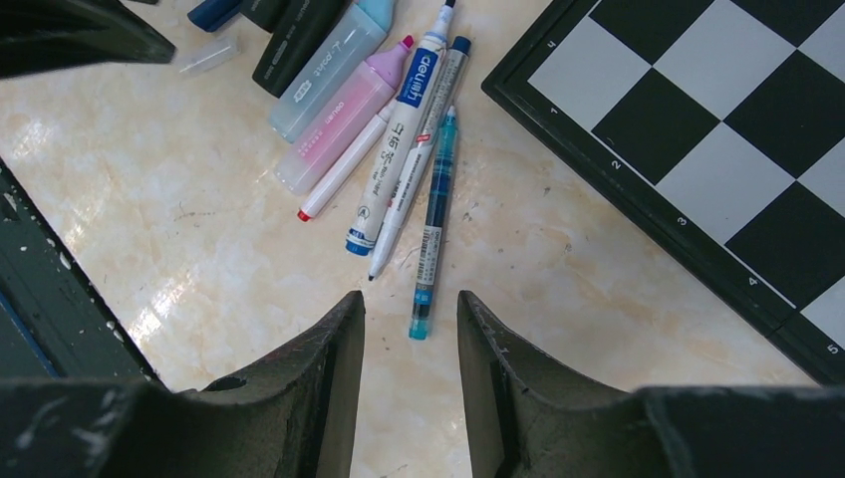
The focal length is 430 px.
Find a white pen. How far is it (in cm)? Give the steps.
Location: (412, 173)
Edges: (371, 279), (464, 37)
Size in pixels = sqrt((464 - 371)^2 + (279 - 37)^2) = 259 px
Actual size: about 13.2 cm
Depth = focal length * actual size / size in pixels = 430 * 13.2 / 259 = 21.9 cm
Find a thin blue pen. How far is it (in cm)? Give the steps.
Location: (444, 161)
Edges: (417, 339), (453, 107)
Size in pixels = sqrt((453 - 417)^2 + (339 - 107)^2) = 235 px
Actual size: about 12.0 cm
Depth = focal length * actual size / size in pixels = 430 * 12.0 / 235 = 22.0 cm
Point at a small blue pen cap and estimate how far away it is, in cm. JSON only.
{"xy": [461, 44], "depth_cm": 21.1}
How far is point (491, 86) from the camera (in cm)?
19.5
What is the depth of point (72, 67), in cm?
19.4
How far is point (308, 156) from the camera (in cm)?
23.1
